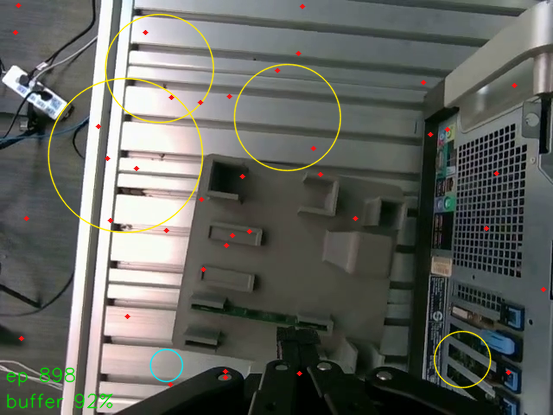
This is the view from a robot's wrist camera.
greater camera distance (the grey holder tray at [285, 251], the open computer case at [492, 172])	The grey holder tray.
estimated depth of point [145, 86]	37.5 cm.
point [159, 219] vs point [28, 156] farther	Point [28, 156].
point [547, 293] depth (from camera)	20.5 cm.
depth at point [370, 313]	36.2 cm.
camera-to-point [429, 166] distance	35.6 cm.
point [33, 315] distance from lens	116.6 cm.
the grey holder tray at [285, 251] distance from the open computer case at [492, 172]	19.9 cm.
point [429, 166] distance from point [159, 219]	29.1 cm.
